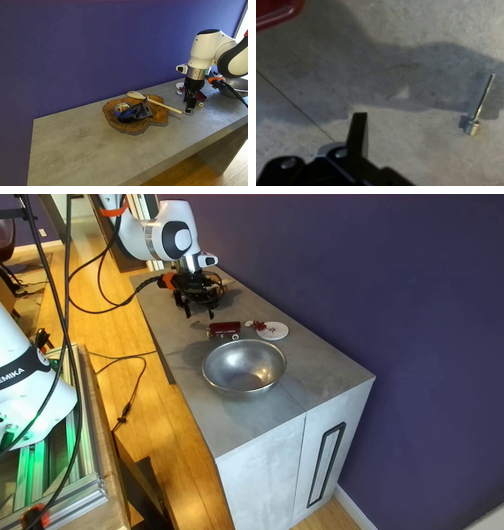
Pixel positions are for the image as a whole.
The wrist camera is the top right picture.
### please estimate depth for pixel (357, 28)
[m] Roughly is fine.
roughly 0.17 m

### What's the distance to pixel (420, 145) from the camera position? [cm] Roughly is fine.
roughly 19 cm

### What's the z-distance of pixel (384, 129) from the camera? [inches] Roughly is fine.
roughly 7 in

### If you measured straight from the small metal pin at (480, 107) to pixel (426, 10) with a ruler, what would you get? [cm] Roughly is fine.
roughly 7 cm

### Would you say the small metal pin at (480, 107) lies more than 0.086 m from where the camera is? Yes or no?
yes

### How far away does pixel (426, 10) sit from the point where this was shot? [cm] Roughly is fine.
roughly 16 cm

